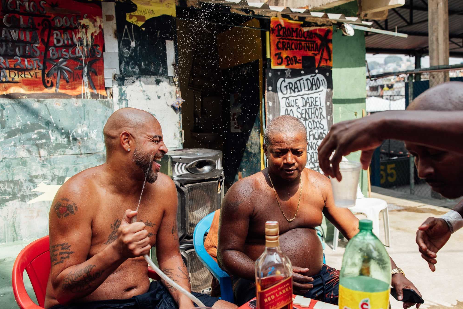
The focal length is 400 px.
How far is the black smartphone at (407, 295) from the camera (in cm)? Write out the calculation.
Opposite edges: (390, 294), (421, 296)
Physical size across the line of sight ≈ 15.3 cm
Apparent size = √((421 − 390)² + (296 − 294)²) = 31 px
Depth = focal length × physical size / apparent size = 400 × 15.3 / 31 = 197.4 cm
